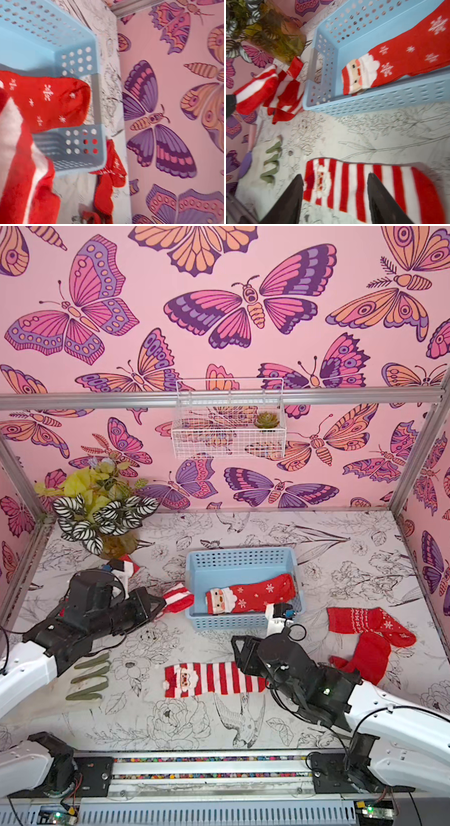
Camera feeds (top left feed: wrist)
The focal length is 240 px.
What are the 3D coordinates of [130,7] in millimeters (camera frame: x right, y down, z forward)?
(47, -303, 834)

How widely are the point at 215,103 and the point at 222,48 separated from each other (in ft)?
0.418

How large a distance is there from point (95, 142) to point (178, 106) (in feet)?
1.325

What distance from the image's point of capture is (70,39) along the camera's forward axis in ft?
1.369

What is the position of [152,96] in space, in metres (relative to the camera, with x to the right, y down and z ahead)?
(0.102, -0.043, 0.808)

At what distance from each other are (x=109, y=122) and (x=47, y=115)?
1.017 feet

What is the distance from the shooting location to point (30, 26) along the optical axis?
1.136ft

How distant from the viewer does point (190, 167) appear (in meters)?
0.747

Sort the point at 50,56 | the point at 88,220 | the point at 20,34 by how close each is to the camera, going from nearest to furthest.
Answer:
the point at 20,34
the point at 50,56
the point at 88,220

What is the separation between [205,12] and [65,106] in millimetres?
531

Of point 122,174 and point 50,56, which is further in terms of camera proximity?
point 122,174

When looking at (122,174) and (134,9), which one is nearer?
(122,174)

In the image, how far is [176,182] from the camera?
0.753 m

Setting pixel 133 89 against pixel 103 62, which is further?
pixel 133 89

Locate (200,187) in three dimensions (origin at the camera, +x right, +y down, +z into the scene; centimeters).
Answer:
(19.7, 17.4, 73.4)

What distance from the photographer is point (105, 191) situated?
58.3 centimetres

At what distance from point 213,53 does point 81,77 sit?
0.437m

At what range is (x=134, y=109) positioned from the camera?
0.819 m

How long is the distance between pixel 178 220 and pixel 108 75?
39.2 centimetres

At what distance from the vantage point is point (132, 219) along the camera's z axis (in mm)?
778

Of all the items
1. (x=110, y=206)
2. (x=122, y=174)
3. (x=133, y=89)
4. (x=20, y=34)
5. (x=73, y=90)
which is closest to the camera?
(x=20, y=34)

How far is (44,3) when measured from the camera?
0.307 metres

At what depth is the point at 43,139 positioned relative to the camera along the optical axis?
1.316ft
